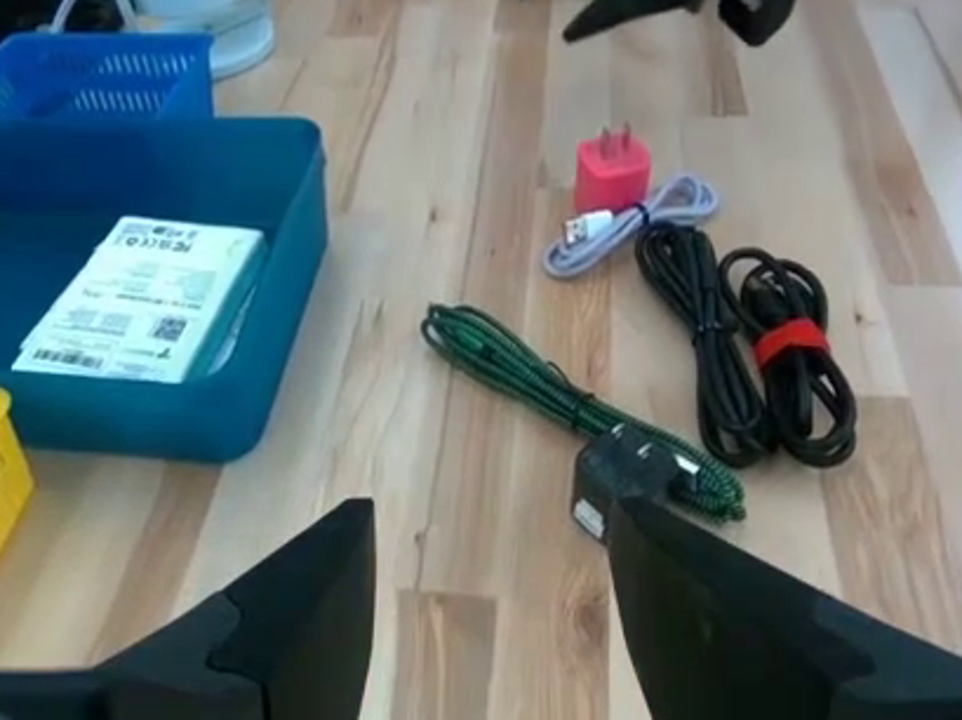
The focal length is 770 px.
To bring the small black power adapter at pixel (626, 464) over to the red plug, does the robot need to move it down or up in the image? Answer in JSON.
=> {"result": "up"}
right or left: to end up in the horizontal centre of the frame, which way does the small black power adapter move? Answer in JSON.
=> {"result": "left"}
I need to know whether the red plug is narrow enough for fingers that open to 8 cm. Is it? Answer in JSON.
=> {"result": true}
